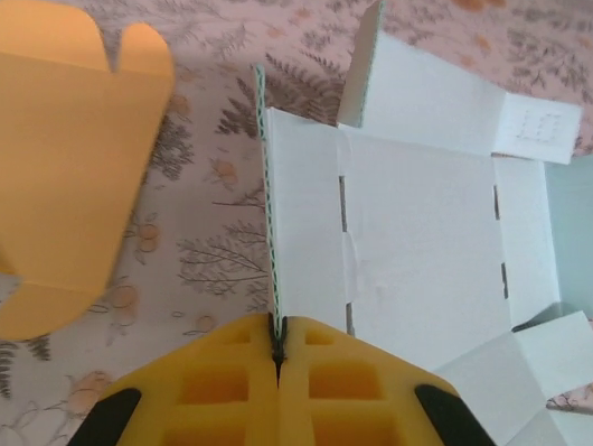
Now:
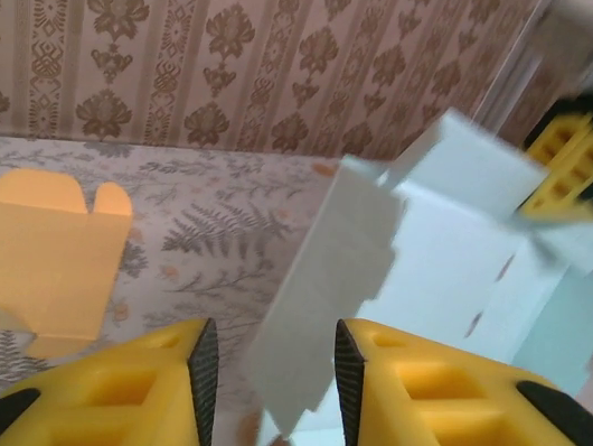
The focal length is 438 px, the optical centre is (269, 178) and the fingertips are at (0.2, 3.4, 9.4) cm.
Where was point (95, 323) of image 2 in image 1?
[107, 263]
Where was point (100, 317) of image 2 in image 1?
[115, 251]
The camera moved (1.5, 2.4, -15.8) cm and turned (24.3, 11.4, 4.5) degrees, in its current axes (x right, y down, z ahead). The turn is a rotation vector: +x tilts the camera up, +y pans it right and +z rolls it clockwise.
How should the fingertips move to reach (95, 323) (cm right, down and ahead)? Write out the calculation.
Same point in image 1: (107, 263)
Lens distortion: small
Without the rotation = (107, 263) rotated by (-24.3, -11.4, -4.5) degrees = (-36, 537)
Disparity in y = 537 - 323 = 214 px
Pixels from centre = 537 - 178 = 359 px
Depth = (focal length · move down - pixels from centre · move ahead) / disparity = (438 · 2.4 - 359 · (-15.8)) / 214 = (1051.2 - (-5672.2)) / 214 = 6723.4 / 214 = 31.4 cm
Right of the camera = (x - centre x) · depth / focal length = (95 - 269) · 31.4 / 438 = -12.5 cm
Down from the camera = (y - centre y) · depth / focal length = (323 - 178) · 31.4 / 438 = 10.4 cm
Offset = (right, down, depth) - fingertips = (-12.5, 10.4, 31.4) - (0.2, 3.4, 9.4) = (-12.7, 7.0, 22.0) cm
Is that point where the fingertips would close? no
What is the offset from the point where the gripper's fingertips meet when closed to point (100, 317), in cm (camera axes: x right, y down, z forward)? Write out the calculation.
Same point in image 1: (115, 251)
Lens distortion: small
Without the rotation = (115, 251) rotated by (-24.3, -11.4, -4.5) degrees = (-22, 515)
Disparity in y = 515 - 317 = 198 px
Pixels from centre = 515 - 178 = 337 px
Depth = (focal length · move down - pixels from centre · move ahead) / disparity = (438 · 2.4 - 337 · (-15.8)) / 198 = (1051.2 - (-5324.6)) / 198 = 6375.8 / 198 = 32.2 cm
Right of the camera = (x - centre x) · depth / focal length = (100 - 269) · 32.2 / 438 = -12.4 cm
Down from the camera = (y - centre y) · depth / focal length = (317 - 178) · 32.2 / 438 = 10.2 cm
Offset = (right, down, depth) - fingertips = (-12.4, 10.2, 32.2) - (0.2, 3.4, 9.4) = (-12.6, 6.8, 22.8) cm
Is that point where the fingertips would close? no
